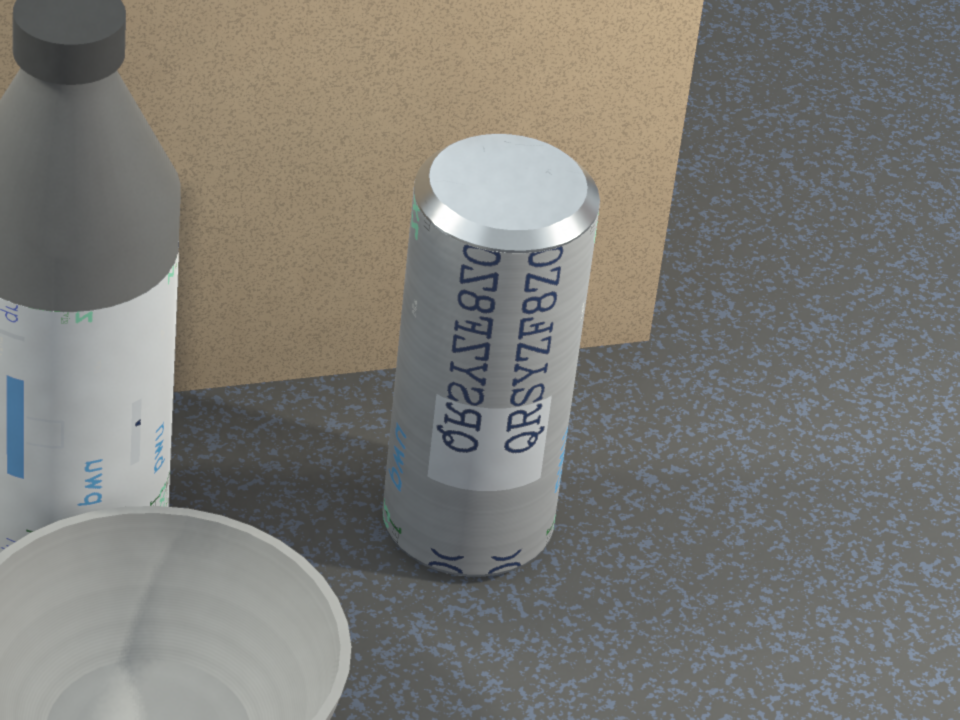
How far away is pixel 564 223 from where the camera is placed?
925 millimetres

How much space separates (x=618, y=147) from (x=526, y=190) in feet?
0.373

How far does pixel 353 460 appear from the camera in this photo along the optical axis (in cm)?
104.1

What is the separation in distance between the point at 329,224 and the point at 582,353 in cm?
10.9

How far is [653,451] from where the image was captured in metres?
1.058

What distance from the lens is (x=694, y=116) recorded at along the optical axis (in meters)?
1.201

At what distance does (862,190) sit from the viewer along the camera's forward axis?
3.856 feet

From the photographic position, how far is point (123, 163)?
89.4 centimetres

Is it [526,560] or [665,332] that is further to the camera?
[665,332]

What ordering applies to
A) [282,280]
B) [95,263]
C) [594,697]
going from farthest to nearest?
[282,280], [594,697], [95,263]

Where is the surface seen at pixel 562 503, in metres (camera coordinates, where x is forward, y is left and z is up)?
(1.035, -0.026, -0.045)

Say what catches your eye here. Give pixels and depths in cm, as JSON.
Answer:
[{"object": "bottle", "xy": [82, 276], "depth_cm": 89.8}]

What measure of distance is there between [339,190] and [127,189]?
0.452 ft

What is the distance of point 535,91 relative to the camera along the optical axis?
1.018 meters

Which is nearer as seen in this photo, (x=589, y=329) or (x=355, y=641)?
(x=355, y=641)

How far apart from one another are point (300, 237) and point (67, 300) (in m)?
0.142

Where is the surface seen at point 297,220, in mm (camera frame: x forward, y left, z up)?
(1026, 57, 43)

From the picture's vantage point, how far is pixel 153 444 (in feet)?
3.139
